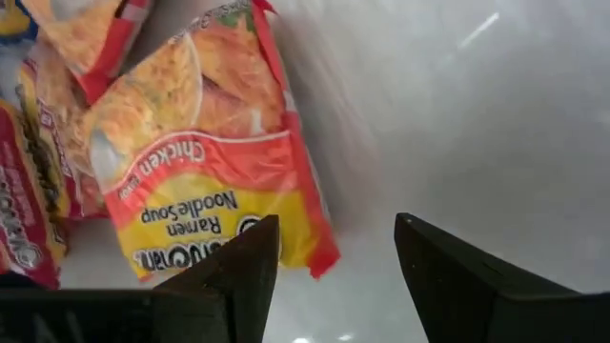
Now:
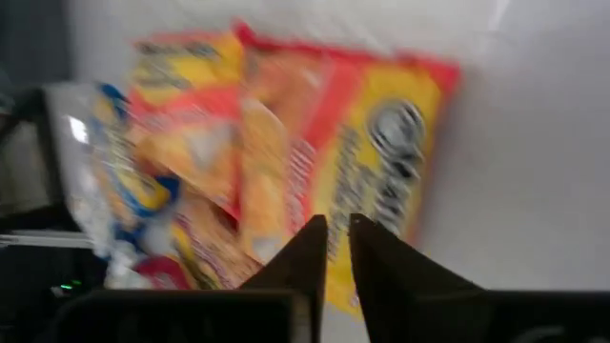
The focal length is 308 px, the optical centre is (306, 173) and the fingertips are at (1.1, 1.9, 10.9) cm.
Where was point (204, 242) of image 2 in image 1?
[50, 106]
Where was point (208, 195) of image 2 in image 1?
[61, 52]
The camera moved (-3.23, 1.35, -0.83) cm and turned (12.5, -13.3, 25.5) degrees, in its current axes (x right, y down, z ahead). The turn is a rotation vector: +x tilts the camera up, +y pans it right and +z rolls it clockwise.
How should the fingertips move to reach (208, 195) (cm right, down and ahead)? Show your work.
Match in image 1: (61, 52)
Lens distortion: small
Without the rotation = (61, 52) rotated by (-12.5, 13.3, -25.5) degrees = (154, 216)
Shift in x = 154 - 208 = -54 px
Pixels from centre = 154 - 306 = -152 px
Depth = (focal length × move right - pixels from centre × move ahead) / shift = (308 × (-3.23) - (-152) × (-0.83)) / (-54) = (-994.84 - 126.16) / (-54) = -1121 / (-54) = 20.8 cm
Right of the camera = (x - centre x) × depth / focal length = (208 - 306) × 20.8 / 308 = -6.6 cm
Down from the camera = (y - centre y) × depth / focal length = (195 - 173) × 20.8 / 308 = 1.5 cm
From the fingertips = (right, down, depth) - fingertips = (-6.6, 1.5, 20.8) - (1.1, 1.9, 10.9) = (-7.7, -0.4, 9.9) cm
Between the fingers? no
